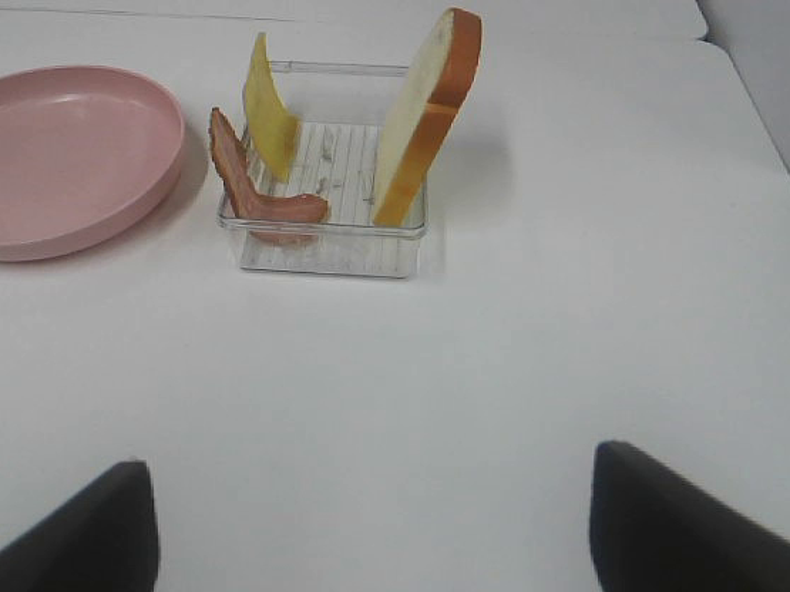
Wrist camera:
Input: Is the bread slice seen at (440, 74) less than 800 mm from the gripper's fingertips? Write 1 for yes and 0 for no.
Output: 1
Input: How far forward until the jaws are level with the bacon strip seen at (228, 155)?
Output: 361 mm.
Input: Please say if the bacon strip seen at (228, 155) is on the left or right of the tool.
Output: Left.
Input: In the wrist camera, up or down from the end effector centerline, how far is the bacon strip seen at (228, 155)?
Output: 5 mm up.
